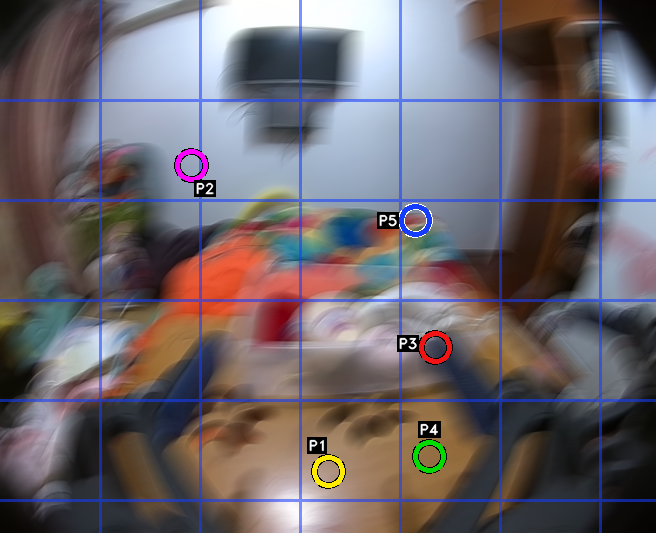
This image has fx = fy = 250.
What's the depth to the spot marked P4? 0.163 m
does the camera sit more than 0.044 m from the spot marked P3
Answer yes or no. Yes
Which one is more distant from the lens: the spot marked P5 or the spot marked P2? The spot marked P2
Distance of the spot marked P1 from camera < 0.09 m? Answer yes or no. No
